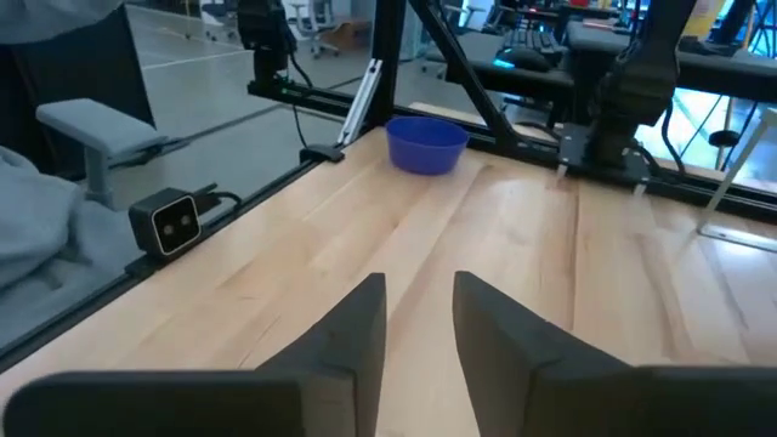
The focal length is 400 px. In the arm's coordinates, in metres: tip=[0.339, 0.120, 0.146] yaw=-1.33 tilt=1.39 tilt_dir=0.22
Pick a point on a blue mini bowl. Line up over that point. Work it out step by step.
Blue mini bowl: at (421, 158)
Where the gripper would land: below the picture
Error right in the picture ≈ 0.049 m
Error up in the picture ≈ 0.414 m
Picture right, in the arm's axes = (cos(yaw), sin(yaw)) = (cos(-1.33), sin(-1.33)) = (0.238, -0.971)
Picture up, in the arm's axes = (-sin(yaw), cos(yaw)) = (0.971, 0.238)
Move = error right × picture right + error up × picture up = 0.049 × (0.238, -0.971) + 0.414 × (0.971, 0.238) = (0.414, 0.051) m
Goal = tip + move = (0.339, 0.120) + (0.414, 0.051) = (0.753, 0.171) m
Distance to move = √(0.414² + 0.051²) = 0.417 m
Lined up to begin with (within 0.02 m)? 0.417 ≥ 0.02, so no
